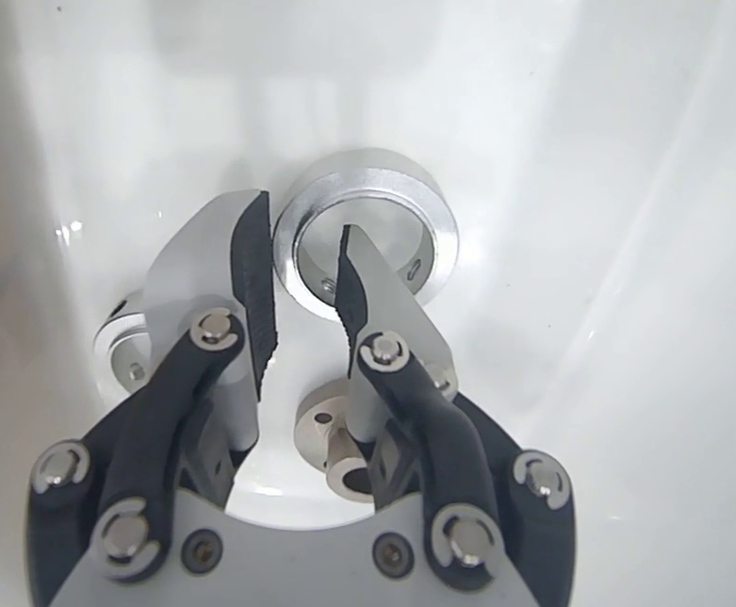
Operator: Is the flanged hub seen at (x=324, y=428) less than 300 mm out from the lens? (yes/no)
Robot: Yes.
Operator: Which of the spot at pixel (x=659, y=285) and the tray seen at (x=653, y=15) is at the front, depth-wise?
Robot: The tray seen at (x=653, y=15).
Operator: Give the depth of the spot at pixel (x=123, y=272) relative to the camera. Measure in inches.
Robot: 5.4 in.
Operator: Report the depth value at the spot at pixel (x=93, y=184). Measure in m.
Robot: 0.117 m.
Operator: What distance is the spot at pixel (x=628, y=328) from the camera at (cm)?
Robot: 16.0 cm.
